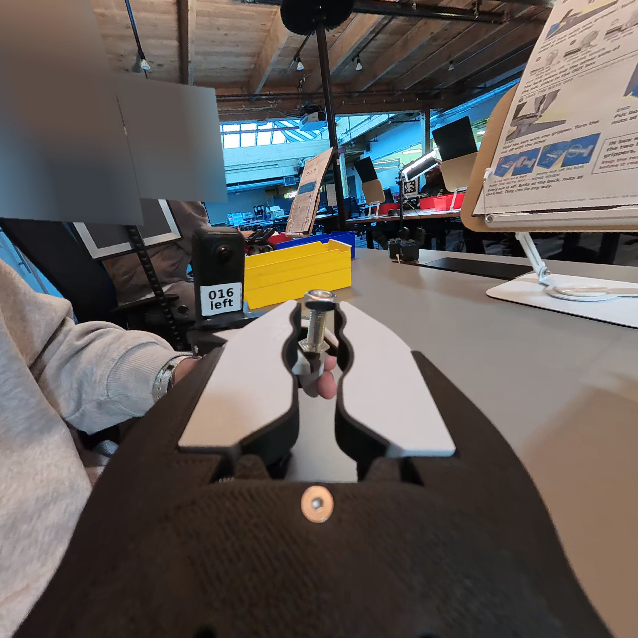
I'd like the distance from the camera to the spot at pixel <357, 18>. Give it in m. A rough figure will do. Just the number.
3.9

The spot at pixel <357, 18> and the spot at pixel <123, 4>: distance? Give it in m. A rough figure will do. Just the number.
3.0

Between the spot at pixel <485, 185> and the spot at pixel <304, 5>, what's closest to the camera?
spot at pixel <485, 185>

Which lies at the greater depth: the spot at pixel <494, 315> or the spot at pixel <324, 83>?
spot at pixel <324, 83>

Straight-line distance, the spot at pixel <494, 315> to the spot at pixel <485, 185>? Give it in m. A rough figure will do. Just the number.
0.2

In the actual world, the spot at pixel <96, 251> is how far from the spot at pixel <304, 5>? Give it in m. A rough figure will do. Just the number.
1.7

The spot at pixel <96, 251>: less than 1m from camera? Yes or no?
Yes

